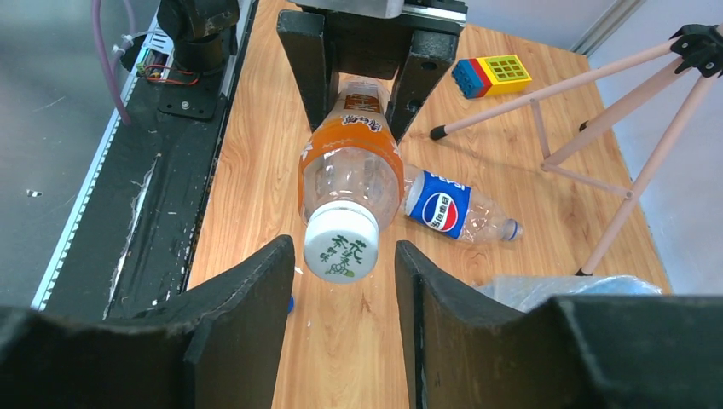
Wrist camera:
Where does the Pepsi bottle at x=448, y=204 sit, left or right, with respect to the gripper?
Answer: Right.
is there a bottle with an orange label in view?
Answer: Yes, there's a bottle with an orange label and a white cap.
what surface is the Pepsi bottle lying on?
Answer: It's lying on a light wood-grain surface.
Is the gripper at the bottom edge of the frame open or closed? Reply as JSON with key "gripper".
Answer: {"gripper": "open"}
